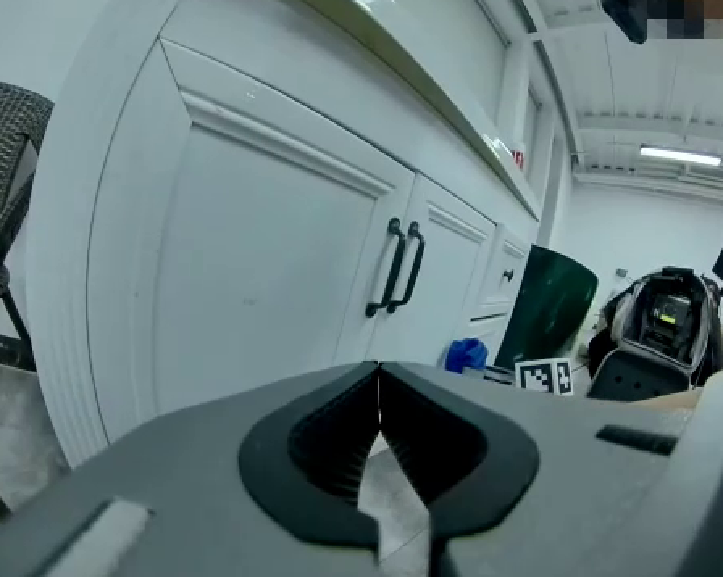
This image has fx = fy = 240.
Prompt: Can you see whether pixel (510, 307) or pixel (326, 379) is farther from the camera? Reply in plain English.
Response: Between pixel (326, 379) and pixel (510, 307), the one that lies farther from the camera is pixel (510, 307).

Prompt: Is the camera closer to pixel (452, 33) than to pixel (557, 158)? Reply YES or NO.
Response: YES.

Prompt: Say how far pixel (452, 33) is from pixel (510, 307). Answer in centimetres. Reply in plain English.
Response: Between pixel (452, 33) and pixel (510, 307), the distance is 161.2 centimetres.

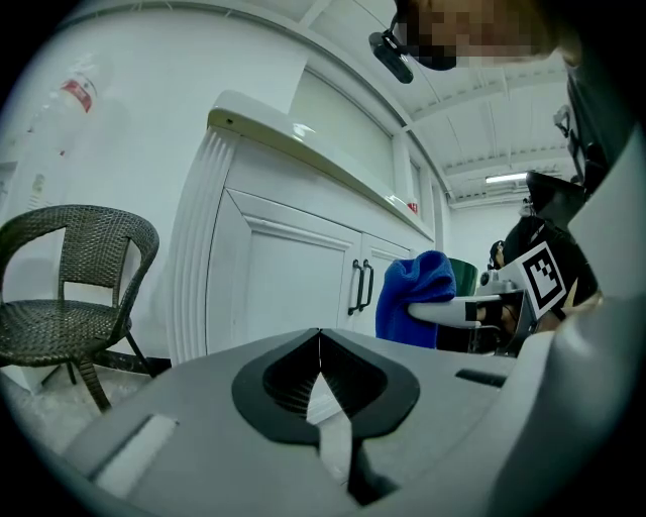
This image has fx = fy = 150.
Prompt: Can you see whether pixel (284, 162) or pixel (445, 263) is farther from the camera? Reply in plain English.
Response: Between pixel (445, 263) and pixel (284, 162), the one that lies farther from the camera is pixel (284, 162).

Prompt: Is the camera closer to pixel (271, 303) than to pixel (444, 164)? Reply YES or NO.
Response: YES.

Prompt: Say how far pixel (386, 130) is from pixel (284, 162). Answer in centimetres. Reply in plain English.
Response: Between pixel (386, 130) and pixel (284, 162), the distance is 251.9 centimetres.

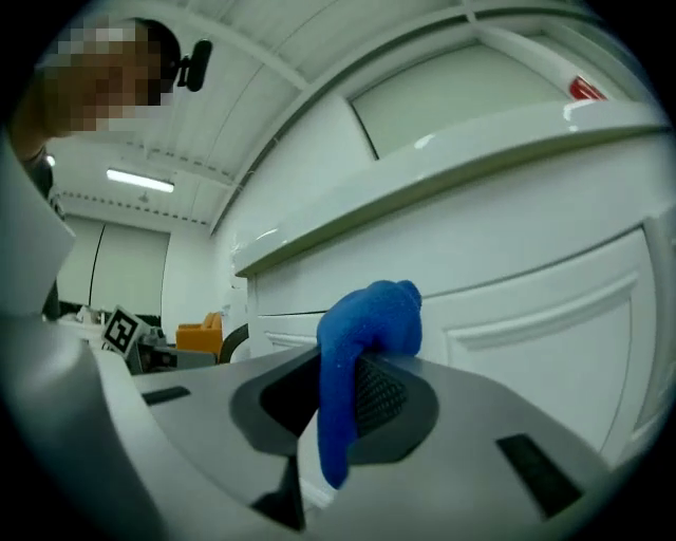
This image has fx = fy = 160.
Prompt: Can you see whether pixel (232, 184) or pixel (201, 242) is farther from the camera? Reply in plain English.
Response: Between pixel (201, 242) and pixel (232, 184), the one that lies farther from the camera is pixel (201, 242).

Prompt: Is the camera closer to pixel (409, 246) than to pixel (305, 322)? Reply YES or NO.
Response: YES.

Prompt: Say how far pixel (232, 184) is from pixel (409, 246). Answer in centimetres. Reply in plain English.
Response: Between pixel (232, 184) and pixel (409, 246), the distance is 314.1 centimetres.

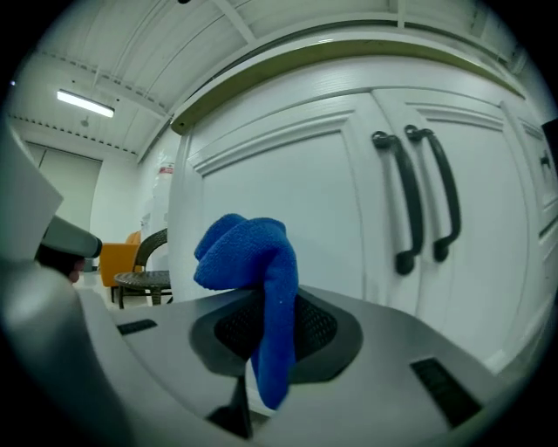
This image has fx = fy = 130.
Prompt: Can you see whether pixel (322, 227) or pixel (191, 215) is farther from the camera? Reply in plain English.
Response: Between pixel (191, 215) and pixel (322, 227), the one that lies farther from the camera is pixel (191, 215).

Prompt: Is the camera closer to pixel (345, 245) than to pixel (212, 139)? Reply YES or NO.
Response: YES.

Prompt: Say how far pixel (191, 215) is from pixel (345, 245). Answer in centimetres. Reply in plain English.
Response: Between pixel (191, 215) and pixel (345, 245), the distance is 20.3 centimetres.

